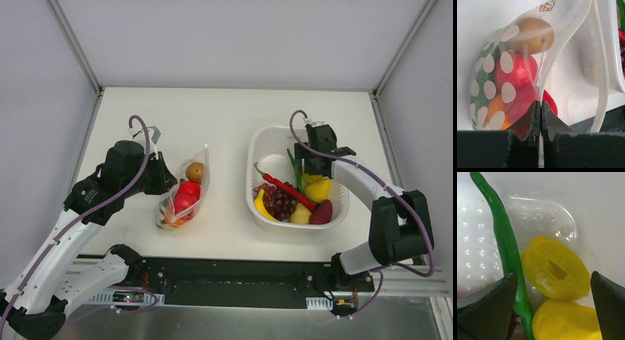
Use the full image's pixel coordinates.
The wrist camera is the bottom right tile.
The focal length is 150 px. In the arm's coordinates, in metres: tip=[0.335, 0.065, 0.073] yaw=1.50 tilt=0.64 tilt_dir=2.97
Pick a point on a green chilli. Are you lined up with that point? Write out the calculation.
Green chilli: at (504, 242)
Going straight down, the gripper lands at: (553, 272)
Error right in the image ≈ -0.048 m
Error up in the image ≈ 0.033 m
Image right, in the arm's axes = (cos(yaw), sin(yaw)) = (cos(1.50), sin(1.50)) = (0.071, 0.997)
Image up, in the arm's axes = (-sin(yaw), cos(yaw)) = (-0.997, 0.071)
Move = error right × image right + error up × image up = -0.048 × (0.071, 0.997) + 0.033 × (-0.997, 0.071) = (-0.036, -0.046) m
Target = tip + move = (0.335, 0.065) + (-0.036, -0.046) = (0.299, 0.019) m
Distance to move = √((-0.036)² + (-0.046)²) = 0.058 m
Lined up (within 0.02 m)? 0.058 ≥ 0.02, so no
